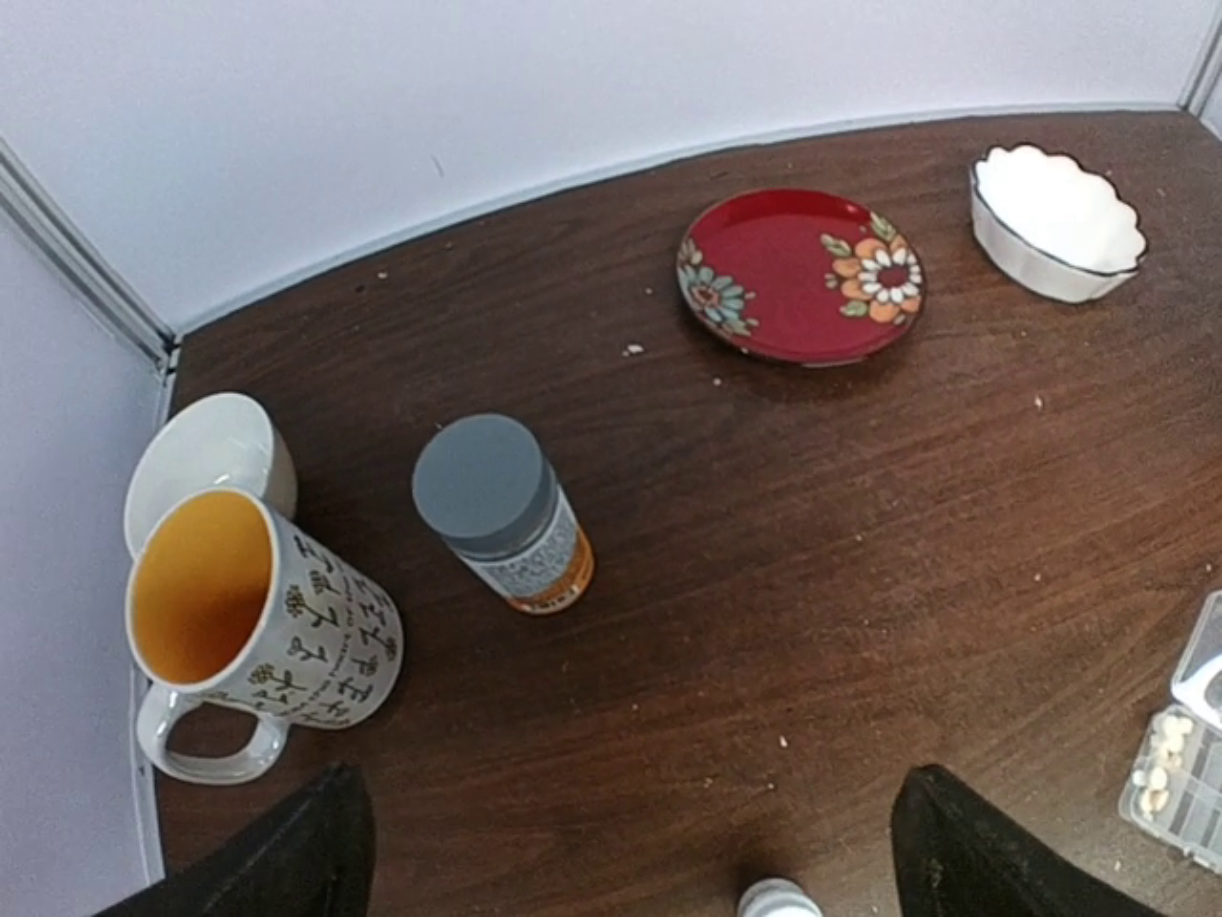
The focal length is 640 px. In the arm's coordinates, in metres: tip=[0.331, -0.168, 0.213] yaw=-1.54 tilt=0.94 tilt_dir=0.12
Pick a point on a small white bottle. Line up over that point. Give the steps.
Small white bottle: at (783, 889)
Going straight down, the gripper lands at: (683, 807)
Gap right in the image ≈ 0.043 m
Gap up in the image ≈ -0.039 m
Image right, in the arm's axes = (cos(yaw), sin(yaw)) = (cos(-1.54), sin(-1.54)) = (0.031, -1.000)
Image up, in the arm's axes = (-sin(yaw), cos(yaw)) = (1.000, 0.031)
Move = gap right * image right + gap up * image up = 0.043 * (0.031, -1.000) + (-0.039) * (1.000, 0.031) = (-0.038, -0.044) m
New position = tip + move = (0.331, -0.168) + (-0.038, -0.044) = (0.293, -0.212) m
Distance to move = sqrt((-0.038)^2 + (-0.044)^2) = 0.058 m
Lined up to begin with (within 0.02 m)? 0.058 >= 0.02, so no
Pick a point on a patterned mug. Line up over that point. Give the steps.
Patterned mug: at (298, 631)
Going straight down, the gripper lands at: (683, 807)
Gap right in the image ≈ -0.142 m
Gap up in the image ≈ 0.055 m
Image right, in the arm's axes = (cos(yaw), sin(yaw)) = (cos(-1.54), sin(-1.54)) = (0.031, -1.000)
Image up, in the arm's axes = (-sin(yaw), cos(yaw)) = (1.000, 0.031)
Move = gap right * image right + gap up * image up = -0.142 * (0.031, -1.000) + 0.055 * (1.000, 0.031) = (0.051, 0.144) m
New position = tip + move = (0.331, -0.168) + (0.051, 0.144) = (0.382, -0.024) m
Distance to move = sqrt(0.051^2 + 0.144^2) = 0.153 m
Lined up to begin with (within 0.02 m)? 0.153 >= 0.02, so no
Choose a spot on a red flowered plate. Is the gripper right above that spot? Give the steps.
Red flowered plate: at (804, 277)
Going straight down, the gripper lands at: (683, 807)
Gap right in the image ≈ 0.086 m
Gap up in the image ≈ 0.301 m
Image right, in the arm's axes = (cos(yaw), sin(yaw)) = (cos(-1.54), sin(-1.54)) = (0.031, -1.000)
Image up, in the arm's axes = (-sin(yaw), cos(yaw)) = (1.000, 0.031)
Move = gap right * image right + gap up * image up = 0.086 * (0.031, -1.000) + 0.301 * (1.000, 0.031) = (0.304, -0.077) m
New position = tip + move = (0.331, -0.168) + (0.304, -0.077) = (0.635, -0.245) m
Distance to move = sqrt(0.304^2 + (-0.077)^2) = 0.314 m
Lined up (within 0.02 m)? 0.314 >= 0.02, so no
